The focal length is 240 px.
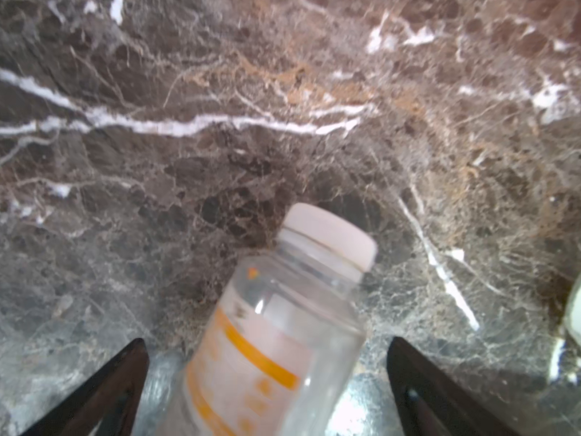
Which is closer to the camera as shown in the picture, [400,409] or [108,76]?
[400,409]

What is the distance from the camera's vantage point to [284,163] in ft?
0.451

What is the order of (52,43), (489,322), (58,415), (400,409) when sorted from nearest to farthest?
(58,415), (400,409), (52,43), (489,322)

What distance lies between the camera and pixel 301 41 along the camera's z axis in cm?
14.1

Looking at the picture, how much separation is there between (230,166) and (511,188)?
17.0cm

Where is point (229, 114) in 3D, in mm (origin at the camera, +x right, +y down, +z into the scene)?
(-34, -54, 132)

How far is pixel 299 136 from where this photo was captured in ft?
0.458

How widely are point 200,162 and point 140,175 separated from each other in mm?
32

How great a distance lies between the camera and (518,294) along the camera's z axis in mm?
163

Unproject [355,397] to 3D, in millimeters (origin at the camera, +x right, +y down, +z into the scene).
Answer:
(34, 91, 141)

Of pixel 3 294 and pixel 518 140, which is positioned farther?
pixel 518 140

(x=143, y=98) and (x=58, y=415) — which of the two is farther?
(x=143, y=98)

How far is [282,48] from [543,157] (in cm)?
17.3

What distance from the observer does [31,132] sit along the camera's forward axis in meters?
0.112

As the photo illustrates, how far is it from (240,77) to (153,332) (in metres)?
0.137

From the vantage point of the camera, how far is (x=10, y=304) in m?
0.109

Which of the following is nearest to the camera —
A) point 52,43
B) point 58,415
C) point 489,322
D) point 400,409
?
point 58,415

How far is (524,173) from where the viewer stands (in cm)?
16.6

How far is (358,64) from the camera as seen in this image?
14.8 centimetres

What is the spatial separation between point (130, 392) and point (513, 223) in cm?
21.2

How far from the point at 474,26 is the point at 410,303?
165mm

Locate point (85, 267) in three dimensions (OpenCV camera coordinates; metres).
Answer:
(-0.106, 0.024, 0.116)

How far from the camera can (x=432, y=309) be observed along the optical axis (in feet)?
0.498
